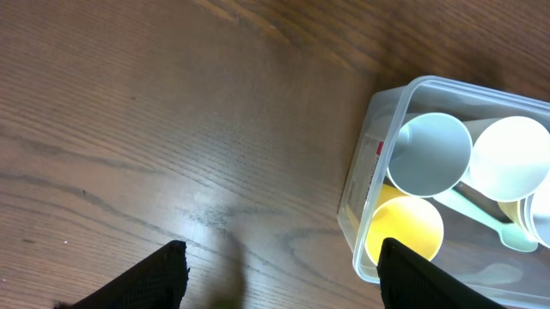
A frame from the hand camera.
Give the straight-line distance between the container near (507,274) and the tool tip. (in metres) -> 0.449
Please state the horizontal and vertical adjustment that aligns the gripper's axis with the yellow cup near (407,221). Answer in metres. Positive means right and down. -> (+0.132, +0.113)
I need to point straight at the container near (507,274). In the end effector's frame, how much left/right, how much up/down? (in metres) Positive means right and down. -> (+0.318, +0.245)
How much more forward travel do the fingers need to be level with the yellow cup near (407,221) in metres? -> 0.153
